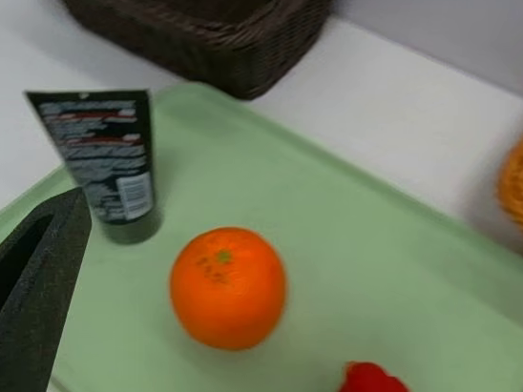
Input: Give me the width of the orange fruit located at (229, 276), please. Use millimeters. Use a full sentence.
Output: The width of the orange fruit located at (229, 276) is 69 millimeters.
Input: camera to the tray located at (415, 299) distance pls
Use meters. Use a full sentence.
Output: From the viewpoint of this photo, the tray located at (415, 299) is 0.423 meters away.
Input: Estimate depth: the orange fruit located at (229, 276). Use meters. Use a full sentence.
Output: The orange fruit located at (229, 276) is at a depth of 0.358 meters.
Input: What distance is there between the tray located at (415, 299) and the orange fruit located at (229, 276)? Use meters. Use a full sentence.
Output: A string stretched from the tray located at (415, 299) to the orange fruit located at (229, 276) would measure 0.140 meters.
